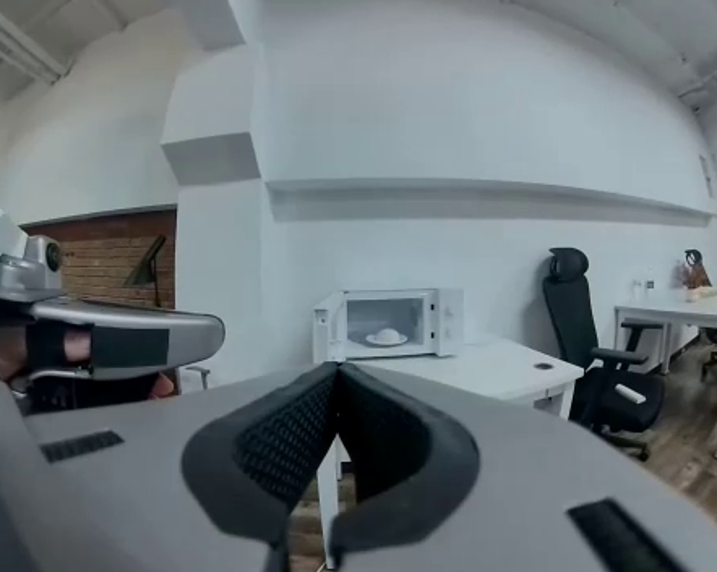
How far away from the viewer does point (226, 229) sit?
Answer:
From the viewpoint of this photo, point (226, 229) is 35.8 inches away.
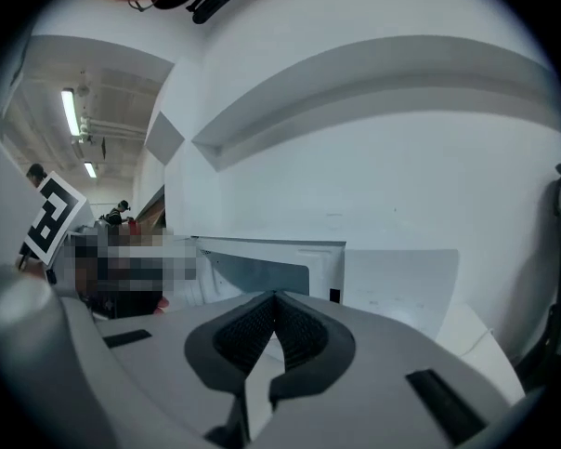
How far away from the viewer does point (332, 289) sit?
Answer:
From the viewpoint of this photo, point (332, 289) is 5.7 inches away.
